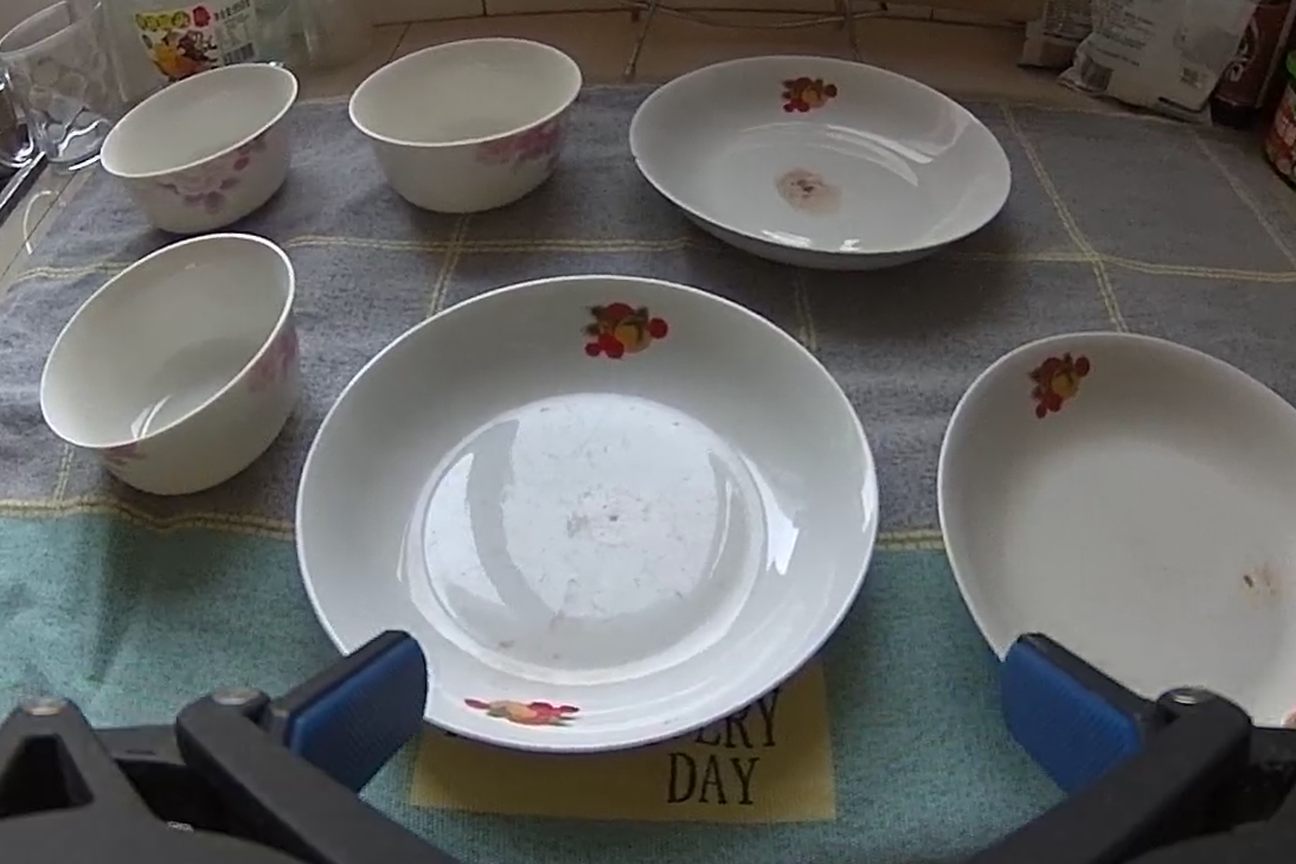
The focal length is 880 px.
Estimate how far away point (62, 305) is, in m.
0.356
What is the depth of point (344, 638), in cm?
22.6
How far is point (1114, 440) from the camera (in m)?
0.318
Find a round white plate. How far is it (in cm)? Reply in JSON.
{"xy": [610, 493], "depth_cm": 29.5}
